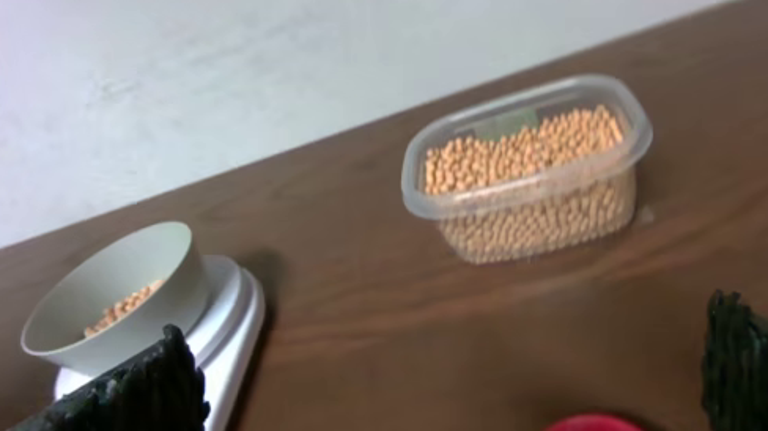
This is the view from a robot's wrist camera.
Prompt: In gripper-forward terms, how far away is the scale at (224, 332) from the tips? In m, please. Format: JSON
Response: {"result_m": 0.200}

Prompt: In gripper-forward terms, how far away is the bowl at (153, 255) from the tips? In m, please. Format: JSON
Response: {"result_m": 0.264}

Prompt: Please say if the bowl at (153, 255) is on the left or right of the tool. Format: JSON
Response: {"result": "left"}

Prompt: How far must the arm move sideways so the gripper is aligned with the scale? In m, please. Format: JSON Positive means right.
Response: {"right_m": -0.145}

